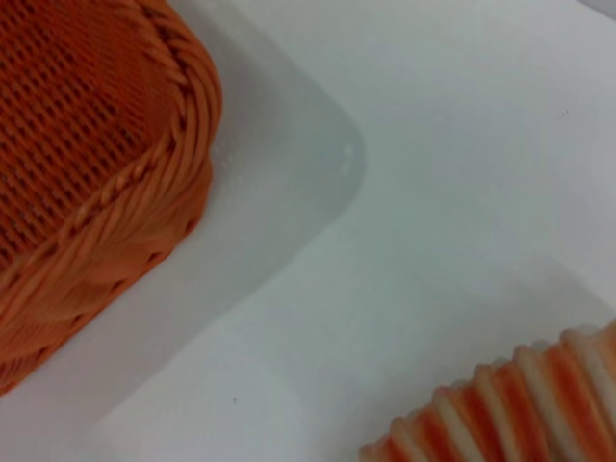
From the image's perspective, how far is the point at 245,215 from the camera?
0.262 meters

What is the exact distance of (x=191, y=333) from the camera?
9.80 inches

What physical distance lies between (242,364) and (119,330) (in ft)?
0.191

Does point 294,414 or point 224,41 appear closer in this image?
point 294,414

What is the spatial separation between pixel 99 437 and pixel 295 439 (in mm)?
83

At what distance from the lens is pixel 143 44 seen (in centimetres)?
19.2

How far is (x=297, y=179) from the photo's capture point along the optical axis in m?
0.263

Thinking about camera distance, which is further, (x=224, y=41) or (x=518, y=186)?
(x=224, y=41)

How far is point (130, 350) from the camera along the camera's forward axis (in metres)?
0.252

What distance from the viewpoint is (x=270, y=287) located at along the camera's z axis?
24.9cm

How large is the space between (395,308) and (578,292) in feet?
0.227

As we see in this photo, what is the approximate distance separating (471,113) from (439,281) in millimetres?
77

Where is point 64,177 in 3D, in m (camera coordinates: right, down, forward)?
(-0.115, -0.025, 0.272)

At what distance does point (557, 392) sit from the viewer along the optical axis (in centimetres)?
18.4

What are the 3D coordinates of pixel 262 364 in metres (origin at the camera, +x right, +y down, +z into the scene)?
(-0.021, 0.054, 0.239)

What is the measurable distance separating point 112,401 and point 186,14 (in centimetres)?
19.5

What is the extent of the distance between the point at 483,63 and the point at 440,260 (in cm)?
9.4

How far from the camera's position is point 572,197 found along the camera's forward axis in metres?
0.235

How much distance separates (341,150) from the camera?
26.3 cm

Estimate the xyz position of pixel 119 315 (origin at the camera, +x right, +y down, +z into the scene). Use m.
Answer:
(-0.086, 0.036, 0.258)
